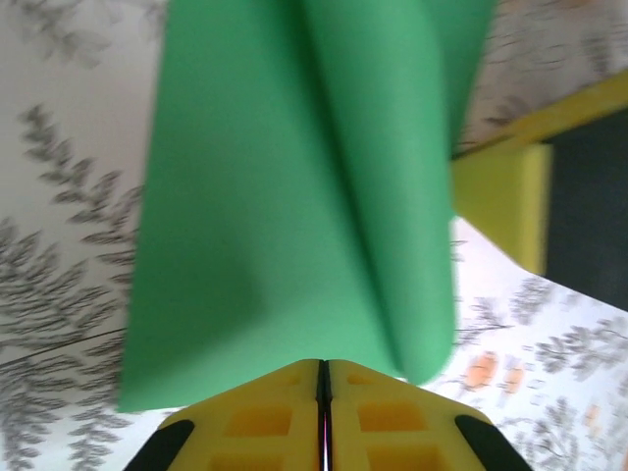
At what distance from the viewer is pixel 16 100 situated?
7.4 cm

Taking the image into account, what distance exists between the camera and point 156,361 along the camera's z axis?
0.323 feet

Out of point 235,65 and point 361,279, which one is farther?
point 361,279

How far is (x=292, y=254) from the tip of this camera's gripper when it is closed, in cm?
3.4

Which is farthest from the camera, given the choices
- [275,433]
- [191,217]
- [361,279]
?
[361,279]

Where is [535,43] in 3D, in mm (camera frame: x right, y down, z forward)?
(78, -69, 136)

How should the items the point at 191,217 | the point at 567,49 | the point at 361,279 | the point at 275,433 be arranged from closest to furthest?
the point at 275,433, the point at 191,217, the point at 361,279, the point at 567,49

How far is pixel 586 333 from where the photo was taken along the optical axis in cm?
20.5

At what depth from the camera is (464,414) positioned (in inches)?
2.49

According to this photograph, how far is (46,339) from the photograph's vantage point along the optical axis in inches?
3.36

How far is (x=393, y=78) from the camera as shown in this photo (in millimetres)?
83

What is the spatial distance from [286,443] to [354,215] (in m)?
0.070

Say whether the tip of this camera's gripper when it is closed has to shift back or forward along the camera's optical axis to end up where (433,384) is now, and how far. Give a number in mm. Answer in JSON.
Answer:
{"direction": "forward", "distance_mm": 60}

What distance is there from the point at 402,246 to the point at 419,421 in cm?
4.9

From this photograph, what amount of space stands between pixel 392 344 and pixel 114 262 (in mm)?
90

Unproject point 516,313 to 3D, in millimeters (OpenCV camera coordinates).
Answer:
(89, 35, 169)

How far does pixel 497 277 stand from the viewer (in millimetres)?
157

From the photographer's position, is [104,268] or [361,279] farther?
[361,279]

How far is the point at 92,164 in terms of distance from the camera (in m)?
0.082

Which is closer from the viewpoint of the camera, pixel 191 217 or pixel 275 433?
pixel 275 433

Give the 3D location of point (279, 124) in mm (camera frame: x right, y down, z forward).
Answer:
(-10, -29, 99)

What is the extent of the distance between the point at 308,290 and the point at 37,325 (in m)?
0.067

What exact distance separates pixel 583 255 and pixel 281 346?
8.4 cm

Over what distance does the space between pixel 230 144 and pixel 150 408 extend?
7.2 cm

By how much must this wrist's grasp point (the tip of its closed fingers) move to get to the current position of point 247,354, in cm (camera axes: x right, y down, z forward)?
(-2.2, 0.0, 1.6)

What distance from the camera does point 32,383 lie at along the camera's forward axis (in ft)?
0.283

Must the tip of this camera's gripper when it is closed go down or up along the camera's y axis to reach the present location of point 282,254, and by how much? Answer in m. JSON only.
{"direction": "up", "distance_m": 0.029}
